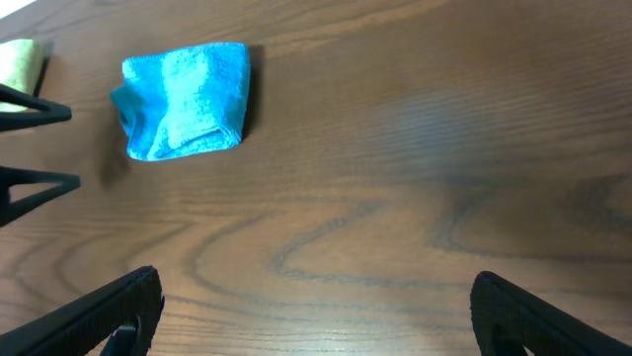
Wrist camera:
Left or right: which way must the jaws travel to line up with the blue cloth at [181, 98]?
Answer: Left.
From the hand camera, give the blue cloth's vertical offset from the gripper centerline. In centimetres, please.
Answer: 0.7cm up.
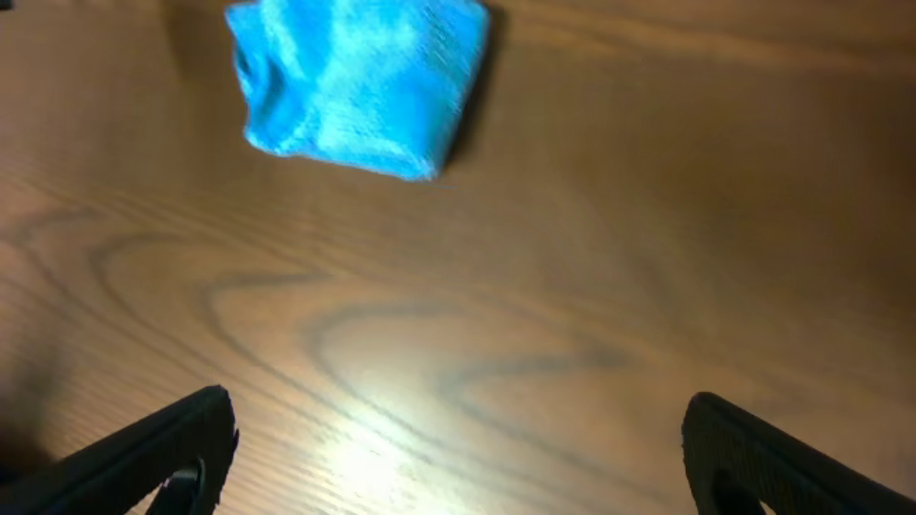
Left or right: which way must the jaws travel to line up with the blue cloth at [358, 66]?
Answer: Left.
From the hand camera, give the blue cloth's vertical offset from the gripper centerline. In centimetres, please.
Answer: 5.9cm up.
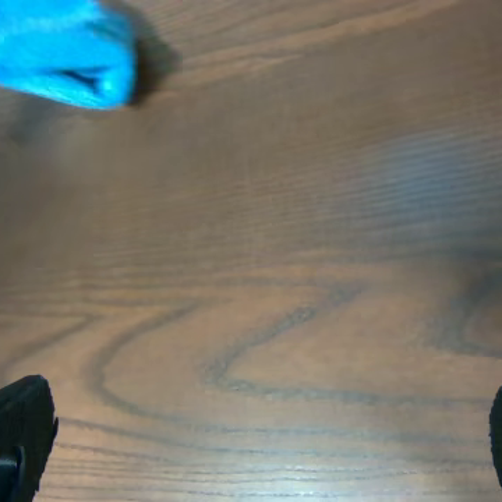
Left or right: which way must the jaws travel to line up with the blue cloth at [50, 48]?
Answer: Left.
From the hand camera, give the blue cloth's vertical offset from the gripper centerline. In centimetres, please.
Answer: 6.9cm up.
